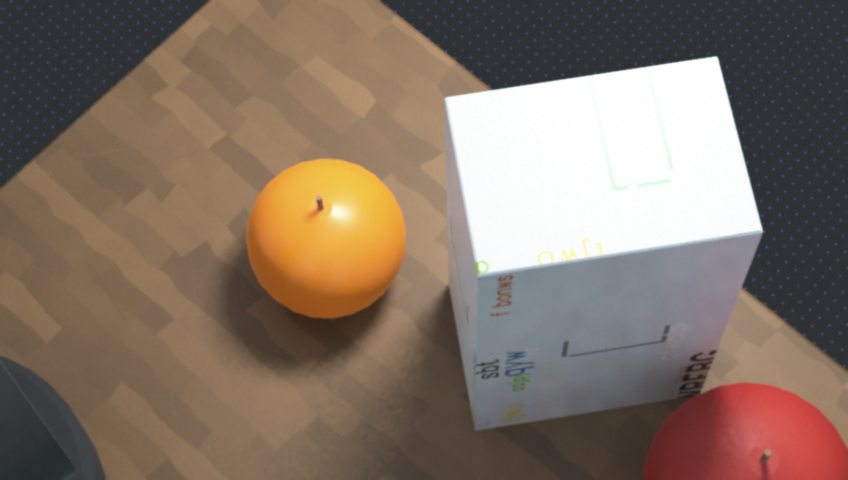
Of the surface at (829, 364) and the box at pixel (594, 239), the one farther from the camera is the surface at (829, 364).
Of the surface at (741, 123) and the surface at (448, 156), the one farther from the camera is the surface at (741, 123).
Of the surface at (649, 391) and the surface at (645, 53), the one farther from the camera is the surface at (645, 53).
